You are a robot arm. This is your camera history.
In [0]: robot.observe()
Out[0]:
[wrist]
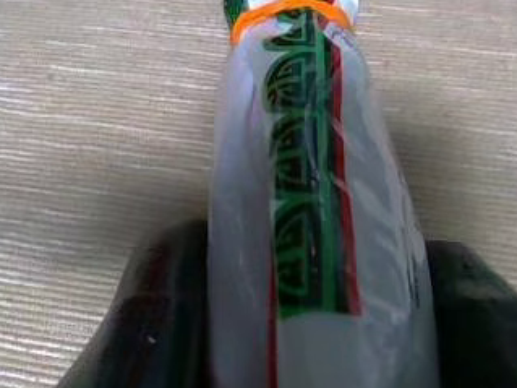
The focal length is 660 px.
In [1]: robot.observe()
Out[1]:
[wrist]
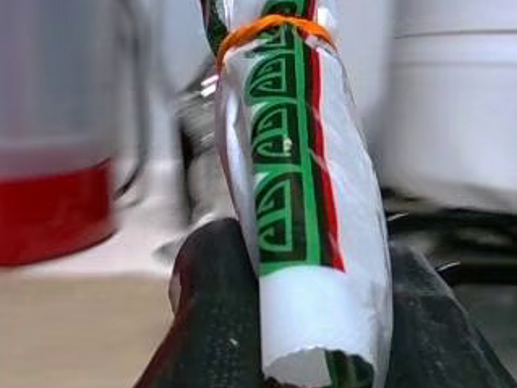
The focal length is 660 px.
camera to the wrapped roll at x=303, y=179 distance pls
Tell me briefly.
Maybe 0.071 m.
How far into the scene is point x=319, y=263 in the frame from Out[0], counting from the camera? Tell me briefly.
Roughly 0.069 m.
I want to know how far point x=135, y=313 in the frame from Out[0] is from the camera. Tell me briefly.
Roughly 0.074 m from the viewpoint.
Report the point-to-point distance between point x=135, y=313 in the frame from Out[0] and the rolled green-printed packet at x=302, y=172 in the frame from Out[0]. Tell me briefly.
It's about 0.025 m.
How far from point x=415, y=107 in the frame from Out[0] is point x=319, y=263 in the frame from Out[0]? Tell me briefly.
Around 0.067 m, point to point.
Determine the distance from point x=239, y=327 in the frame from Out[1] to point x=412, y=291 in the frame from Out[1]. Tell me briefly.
About 0.019 m apart.
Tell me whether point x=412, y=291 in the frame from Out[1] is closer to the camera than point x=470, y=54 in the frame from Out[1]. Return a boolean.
true
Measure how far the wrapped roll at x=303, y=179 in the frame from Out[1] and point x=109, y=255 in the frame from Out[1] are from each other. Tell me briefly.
roughly 0.338 m
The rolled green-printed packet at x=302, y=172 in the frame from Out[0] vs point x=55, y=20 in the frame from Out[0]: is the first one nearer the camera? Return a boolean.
true
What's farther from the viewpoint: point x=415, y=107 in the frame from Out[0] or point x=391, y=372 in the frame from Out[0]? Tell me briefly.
It would be point x=415, y=107 in the frame from Out[0].
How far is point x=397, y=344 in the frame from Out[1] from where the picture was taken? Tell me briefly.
0.066 m or so.
